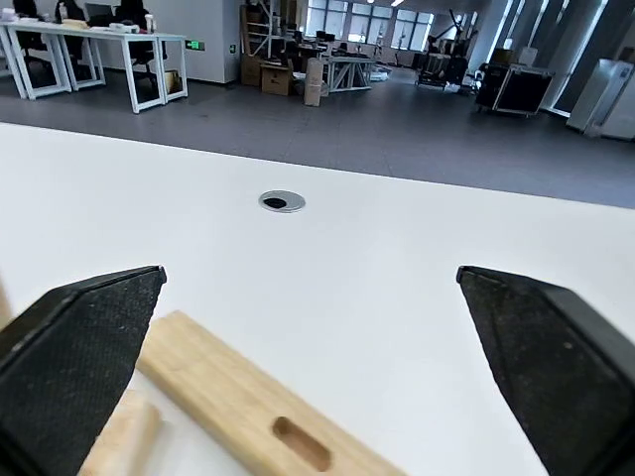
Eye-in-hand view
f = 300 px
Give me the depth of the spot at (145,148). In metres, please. Around 0.461 m
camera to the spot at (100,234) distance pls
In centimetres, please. Around 28.3 cm
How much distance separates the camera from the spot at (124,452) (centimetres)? Around 13.8 cm
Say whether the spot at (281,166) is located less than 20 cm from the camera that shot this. No
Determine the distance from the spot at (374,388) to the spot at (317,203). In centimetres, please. Around 24.2 cm
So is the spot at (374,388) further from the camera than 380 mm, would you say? No
